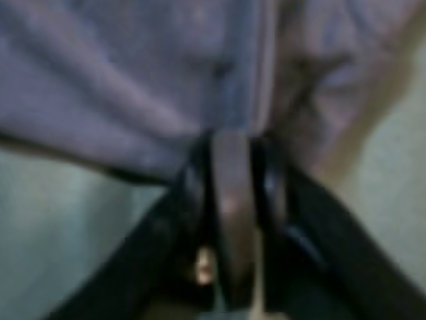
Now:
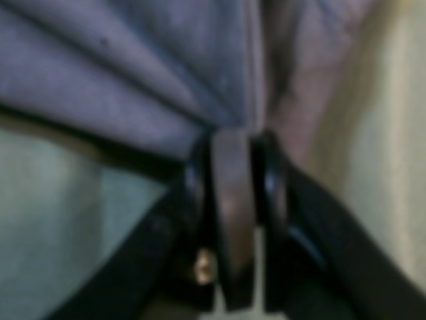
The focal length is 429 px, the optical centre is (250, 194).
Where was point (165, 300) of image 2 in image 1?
on the gripper
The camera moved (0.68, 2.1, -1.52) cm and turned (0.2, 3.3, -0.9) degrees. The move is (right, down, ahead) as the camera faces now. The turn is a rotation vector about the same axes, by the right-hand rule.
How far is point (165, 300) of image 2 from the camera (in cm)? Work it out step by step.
Match in image 1: it moves with the camera, so can't triangulate
Depth ≈ 7.2 cm
